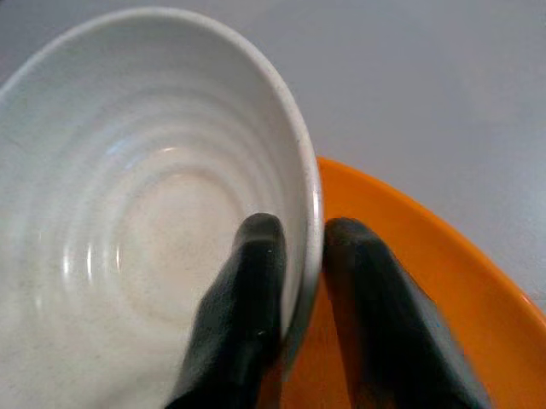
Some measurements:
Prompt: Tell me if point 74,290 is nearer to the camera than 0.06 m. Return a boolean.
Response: false

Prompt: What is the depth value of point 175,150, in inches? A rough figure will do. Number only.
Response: 6

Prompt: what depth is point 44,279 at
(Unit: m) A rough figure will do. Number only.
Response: 0.16

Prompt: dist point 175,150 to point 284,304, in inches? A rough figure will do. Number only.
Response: 4

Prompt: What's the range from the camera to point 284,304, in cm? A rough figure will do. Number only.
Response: 8

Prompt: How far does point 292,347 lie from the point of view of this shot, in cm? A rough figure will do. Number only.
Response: 8

